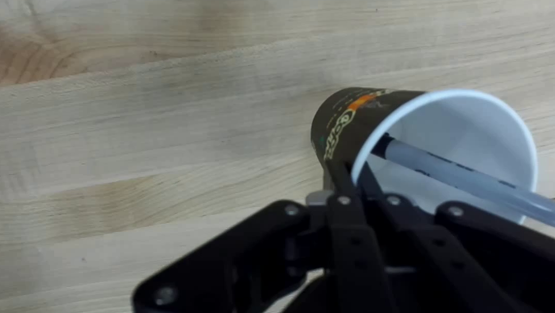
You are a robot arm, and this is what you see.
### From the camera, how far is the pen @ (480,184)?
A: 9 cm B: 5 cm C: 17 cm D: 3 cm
C

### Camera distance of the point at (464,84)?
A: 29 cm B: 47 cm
A

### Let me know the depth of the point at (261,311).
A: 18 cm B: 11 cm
B

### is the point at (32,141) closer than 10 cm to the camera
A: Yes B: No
B

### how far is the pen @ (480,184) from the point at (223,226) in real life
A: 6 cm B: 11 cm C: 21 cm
C

